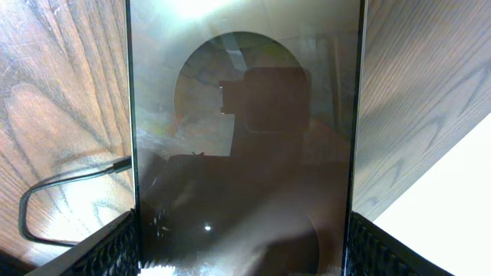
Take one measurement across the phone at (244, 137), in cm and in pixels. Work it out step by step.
Actual size ≈ 8.0 cm
Edges: (132, 137), (354, 137)
Apparent size = 354 − 132 = 222 px
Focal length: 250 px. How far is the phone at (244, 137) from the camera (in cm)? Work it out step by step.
Distance from the camera = focal length × actual size ÷ apparent size = 250 × 8.0 ÷ 222 = 9.0 cm
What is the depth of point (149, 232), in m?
0.083
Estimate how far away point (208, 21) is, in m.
0.085
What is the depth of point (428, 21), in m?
0.225
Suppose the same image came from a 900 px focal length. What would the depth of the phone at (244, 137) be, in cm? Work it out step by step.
Distance from the camera = focal length × actual size ÷ apparent size = 900 × 8.0 ÷ 222 = 32.4 cm
